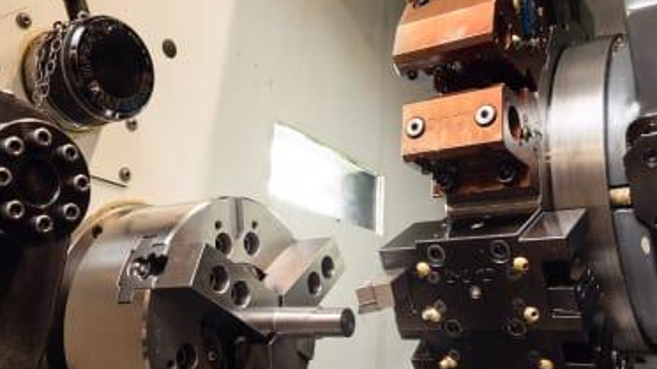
the black cylindrical component at [11, 184] distance from lens ... 97.1 centimeters
est. distance the circular metal flange at [589, 172] to the copper colored bracket at [465, 23] ... 24.3 centimeters
longest side of the circular metal flange at [589, 172] ... 39.0 centimeters
